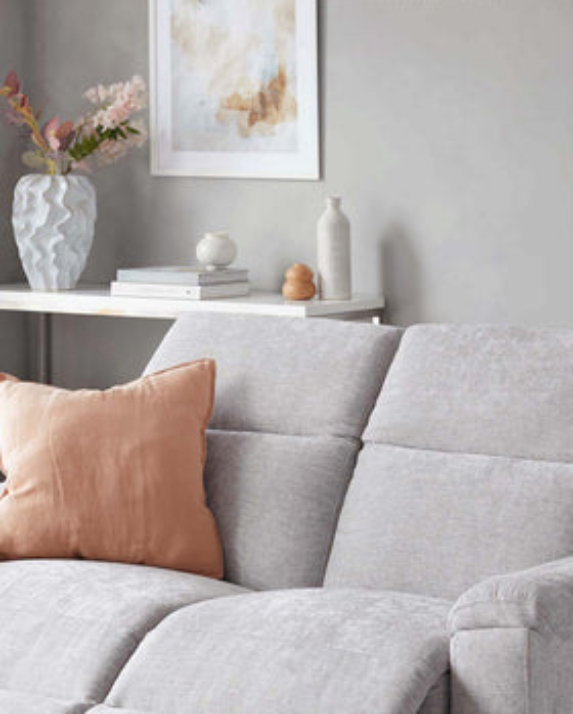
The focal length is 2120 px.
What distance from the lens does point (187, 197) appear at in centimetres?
633

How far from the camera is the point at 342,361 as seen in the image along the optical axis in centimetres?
467

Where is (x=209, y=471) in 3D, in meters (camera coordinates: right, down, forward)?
(-0.17, 0.25, 4.67)

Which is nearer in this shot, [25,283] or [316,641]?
[316,641]

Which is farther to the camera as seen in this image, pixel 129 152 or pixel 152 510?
pixel 129 152

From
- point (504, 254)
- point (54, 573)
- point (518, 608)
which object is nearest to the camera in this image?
point (518, 608)

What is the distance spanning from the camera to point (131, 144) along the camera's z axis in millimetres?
6382

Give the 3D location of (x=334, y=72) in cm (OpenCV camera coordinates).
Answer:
(14, -81, 602)

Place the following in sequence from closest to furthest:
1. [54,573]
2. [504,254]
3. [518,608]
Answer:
[518,608] < [54,573] < [504,254]

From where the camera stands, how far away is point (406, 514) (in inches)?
172

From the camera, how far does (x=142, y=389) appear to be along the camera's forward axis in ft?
15.1

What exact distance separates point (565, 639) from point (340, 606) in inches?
18.8

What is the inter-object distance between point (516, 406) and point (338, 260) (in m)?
1.52

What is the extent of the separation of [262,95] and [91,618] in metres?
2.40

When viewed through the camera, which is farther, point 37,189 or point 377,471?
point 37,189

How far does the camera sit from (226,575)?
458cm

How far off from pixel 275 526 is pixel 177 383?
380 mm

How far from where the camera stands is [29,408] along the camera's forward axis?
15.4 feet

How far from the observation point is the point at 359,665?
12.3 ft

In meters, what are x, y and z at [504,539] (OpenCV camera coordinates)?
(0.43, 0.36, 4.22)

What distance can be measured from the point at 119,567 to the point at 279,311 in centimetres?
141

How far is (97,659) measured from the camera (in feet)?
13.3

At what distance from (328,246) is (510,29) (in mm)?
762
